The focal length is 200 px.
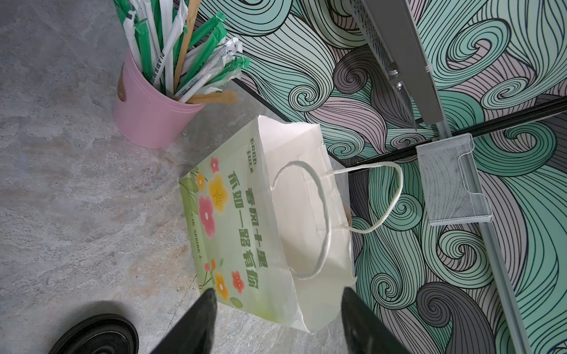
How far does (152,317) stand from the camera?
12.27 inches

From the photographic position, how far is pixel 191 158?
41.6 cm

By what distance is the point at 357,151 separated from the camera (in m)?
0.88

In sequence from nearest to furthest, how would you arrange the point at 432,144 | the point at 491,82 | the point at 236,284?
the point at 236,284
the point at 491,82
the point at 432,144

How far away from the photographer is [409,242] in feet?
2.45

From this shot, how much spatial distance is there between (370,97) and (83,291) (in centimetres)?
77.0

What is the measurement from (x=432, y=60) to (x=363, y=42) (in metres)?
0.18

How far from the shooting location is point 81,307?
26.3 cm

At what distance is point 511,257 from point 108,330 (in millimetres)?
926

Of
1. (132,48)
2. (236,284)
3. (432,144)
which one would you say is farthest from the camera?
(432,144)

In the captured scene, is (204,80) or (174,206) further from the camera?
(174,206)

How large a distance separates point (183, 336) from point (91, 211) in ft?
1.09

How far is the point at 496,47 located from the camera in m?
0.47

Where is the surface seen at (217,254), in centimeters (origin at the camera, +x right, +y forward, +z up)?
(-9.5, 30.1, -10.5)

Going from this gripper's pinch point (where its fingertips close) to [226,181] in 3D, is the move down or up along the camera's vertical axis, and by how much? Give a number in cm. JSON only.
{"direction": "up", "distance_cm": 5.0}

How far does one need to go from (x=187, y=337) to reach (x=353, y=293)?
0.07 metres

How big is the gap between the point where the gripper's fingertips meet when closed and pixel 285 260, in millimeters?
100

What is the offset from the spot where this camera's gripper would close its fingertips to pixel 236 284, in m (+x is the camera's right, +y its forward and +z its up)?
(-0.058, 0.173, -0.080)

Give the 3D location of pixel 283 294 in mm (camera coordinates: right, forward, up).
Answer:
(3, 204, -110)

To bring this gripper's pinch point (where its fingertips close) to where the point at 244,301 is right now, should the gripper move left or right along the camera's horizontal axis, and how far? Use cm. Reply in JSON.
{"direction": "left", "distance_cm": 4.6}

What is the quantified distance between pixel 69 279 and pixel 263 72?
572 millimetres

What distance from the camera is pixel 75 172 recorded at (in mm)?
288

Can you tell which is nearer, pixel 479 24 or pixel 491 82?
pixel 479 24

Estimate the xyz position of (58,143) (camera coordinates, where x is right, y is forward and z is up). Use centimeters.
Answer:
(-31.6, 28.2, 5.1)

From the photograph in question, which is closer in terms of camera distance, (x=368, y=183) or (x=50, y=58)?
(x=50, y=58)

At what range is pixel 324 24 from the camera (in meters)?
0.47

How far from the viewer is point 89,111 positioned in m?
0.31
